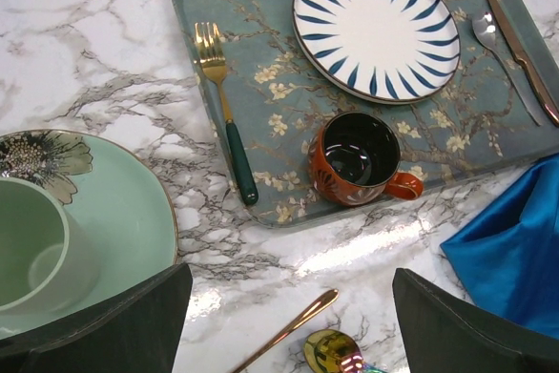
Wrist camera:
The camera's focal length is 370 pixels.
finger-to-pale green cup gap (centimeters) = 25.2
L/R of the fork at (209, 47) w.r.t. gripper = left
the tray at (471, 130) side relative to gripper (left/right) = right
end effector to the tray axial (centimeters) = 28.7
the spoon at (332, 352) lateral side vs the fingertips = right
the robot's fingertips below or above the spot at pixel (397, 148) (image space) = below
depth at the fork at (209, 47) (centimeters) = 37.8
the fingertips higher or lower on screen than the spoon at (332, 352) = higher
